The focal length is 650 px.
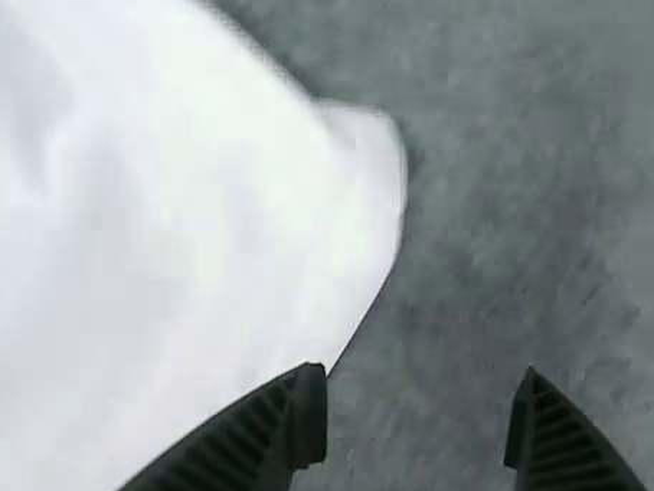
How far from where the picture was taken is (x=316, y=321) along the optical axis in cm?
22.5

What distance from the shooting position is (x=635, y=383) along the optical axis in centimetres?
25.9

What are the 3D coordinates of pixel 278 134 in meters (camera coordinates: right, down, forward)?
(-0.016, -0.037, 0.223)

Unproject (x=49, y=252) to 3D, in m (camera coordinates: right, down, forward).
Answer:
(-0.084, 0.002, 0.205)

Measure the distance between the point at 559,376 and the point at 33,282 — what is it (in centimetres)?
19.1

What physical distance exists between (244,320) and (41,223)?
0.223 ft

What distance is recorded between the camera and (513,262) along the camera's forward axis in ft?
0.807

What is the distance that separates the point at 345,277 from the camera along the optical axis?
0.746 ft

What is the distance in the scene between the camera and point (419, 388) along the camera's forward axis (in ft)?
0.770

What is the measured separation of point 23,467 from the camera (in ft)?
0.664

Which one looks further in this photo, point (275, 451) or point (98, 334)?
point (98, 334)

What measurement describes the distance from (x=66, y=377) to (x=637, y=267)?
0.217 metres

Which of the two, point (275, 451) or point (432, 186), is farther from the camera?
point (432, 186)

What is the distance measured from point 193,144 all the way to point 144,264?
0.042 metres

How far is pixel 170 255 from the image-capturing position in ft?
0.701

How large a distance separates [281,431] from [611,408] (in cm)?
19.3

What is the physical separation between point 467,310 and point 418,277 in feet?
0.078

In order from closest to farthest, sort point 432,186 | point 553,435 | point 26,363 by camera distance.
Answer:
point 553,435 → point 26,363 → point 432,186

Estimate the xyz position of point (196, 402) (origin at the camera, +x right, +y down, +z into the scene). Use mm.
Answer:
(-43, 52, 214)

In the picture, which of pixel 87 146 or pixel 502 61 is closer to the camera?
pixel 87 146

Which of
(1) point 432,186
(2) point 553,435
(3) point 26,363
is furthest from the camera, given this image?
(1) point 432,186

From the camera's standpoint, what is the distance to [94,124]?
209mm

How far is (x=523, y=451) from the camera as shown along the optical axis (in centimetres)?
9.9
